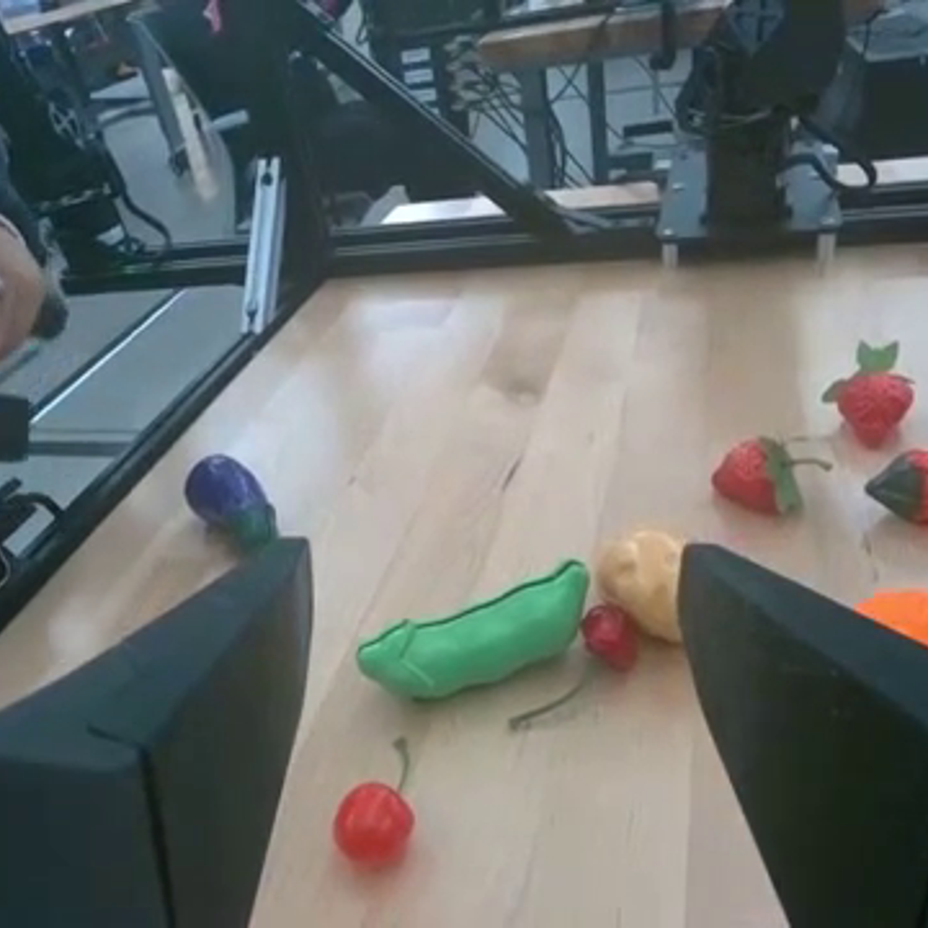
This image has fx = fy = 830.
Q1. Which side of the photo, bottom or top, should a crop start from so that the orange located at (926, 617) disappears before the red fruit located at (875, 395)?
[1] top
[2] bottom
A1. [2]

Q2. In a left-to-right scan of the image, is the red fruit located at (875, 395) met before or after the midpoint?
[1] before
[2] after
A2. [2]

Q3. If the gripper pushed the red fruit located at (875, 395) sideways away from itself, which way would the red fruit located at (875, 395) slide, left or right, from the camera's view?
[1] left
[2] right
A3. [2]

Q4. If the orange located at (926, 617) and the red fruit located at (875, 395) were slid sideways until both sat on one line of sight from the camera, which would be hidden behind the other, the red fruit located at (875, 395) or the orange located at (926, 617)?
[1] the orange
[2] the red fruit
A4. [2]

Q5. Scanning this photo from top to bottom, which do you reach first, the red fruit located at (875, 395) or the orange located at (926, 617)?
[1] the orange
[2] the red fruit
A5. [2]

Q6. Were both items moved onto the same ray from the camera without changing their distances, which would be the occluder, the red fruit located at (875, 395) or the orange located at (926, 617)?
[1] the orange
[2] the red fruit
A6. [1]

